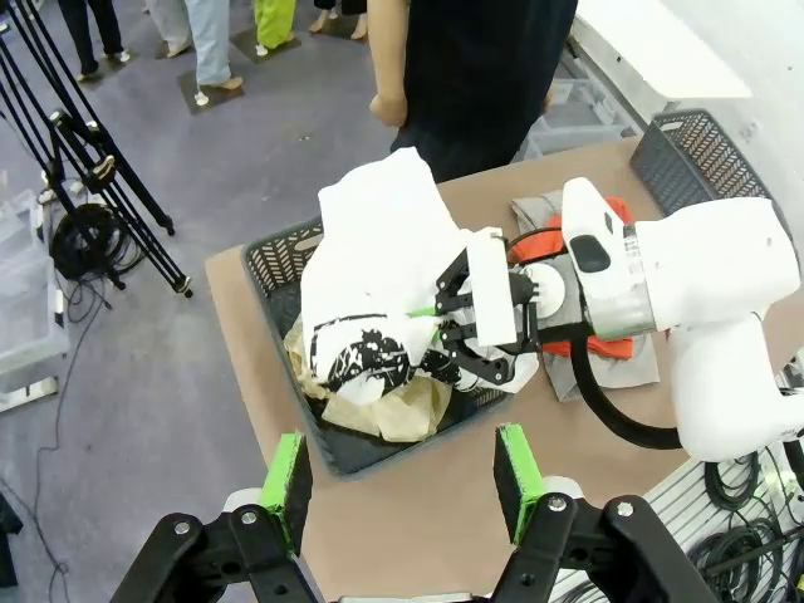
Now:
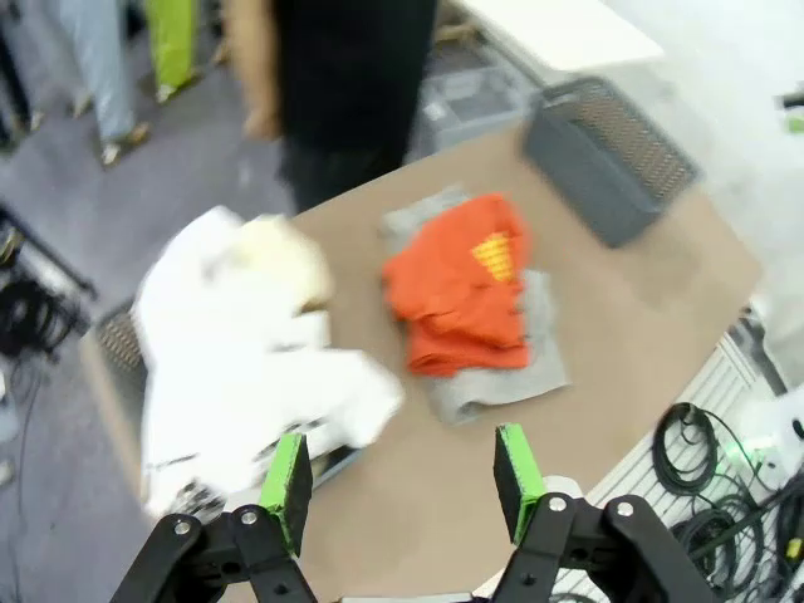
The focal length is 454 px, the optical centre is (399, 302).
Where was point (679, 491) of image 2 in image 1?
[721, 504]
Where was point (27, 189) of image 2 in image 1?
[111, 118]
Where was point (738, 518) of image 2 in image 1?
[764, 541]
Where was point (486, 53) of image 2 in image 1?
[577, 66]
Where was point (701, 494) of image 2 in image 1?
[739, 511]
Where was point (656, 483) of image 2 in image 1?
[704, 492]
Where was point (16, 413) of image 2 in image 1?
[70, 332]
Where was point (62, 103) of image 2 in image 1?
[153, 45]
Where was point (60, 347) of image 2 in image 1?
[128, 275]
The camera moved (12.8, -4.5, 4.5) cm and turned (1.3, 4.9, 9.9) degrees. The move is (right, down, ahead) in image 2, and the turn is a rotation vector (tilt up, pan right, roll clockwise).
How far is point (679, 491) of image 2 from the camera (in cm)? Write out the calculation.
Match in image 1: (721, 504)
Lens distortion: too large to triangulate
Estimated depth ≈ 68.9 cm
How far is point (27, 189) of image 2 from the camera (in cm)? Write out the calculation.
Match in image 1: (111, 118)
Lens distortion: too large to triangulate
Estimated depth ≈ 170.2 cm
